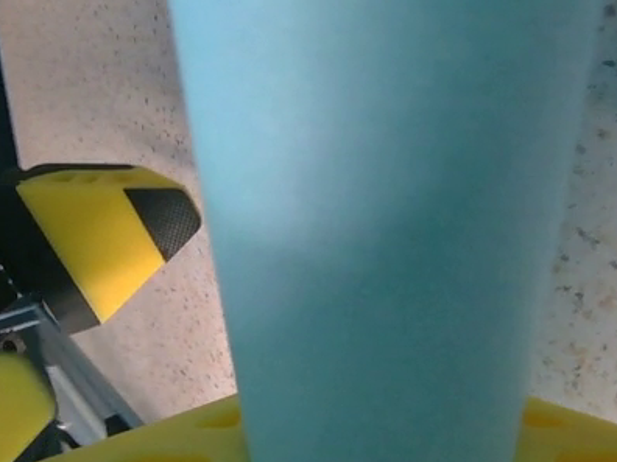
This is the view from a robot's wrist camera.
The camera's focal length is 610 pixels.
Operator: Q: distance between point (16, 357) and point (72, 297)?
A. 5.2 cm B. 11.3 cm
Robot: B. 11.3 cm
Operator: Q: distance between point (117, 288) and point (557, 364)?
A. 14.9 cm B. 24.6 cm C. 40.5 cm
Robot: A. 14.9 cm
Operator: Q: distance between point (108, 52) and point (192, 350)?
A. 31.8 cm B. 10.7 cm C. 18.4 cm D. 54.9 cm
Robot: C. 18.4 cm
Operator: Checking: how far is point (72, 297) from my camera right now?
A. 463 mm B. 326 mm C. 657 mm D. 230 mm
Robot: D. 230 mm
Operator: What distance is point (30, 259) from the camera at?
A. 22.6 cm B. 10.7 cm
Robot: A. 22.6 cm
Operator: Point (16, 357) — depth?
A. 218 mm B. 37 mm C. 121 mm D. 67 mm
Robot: C. 121 mm
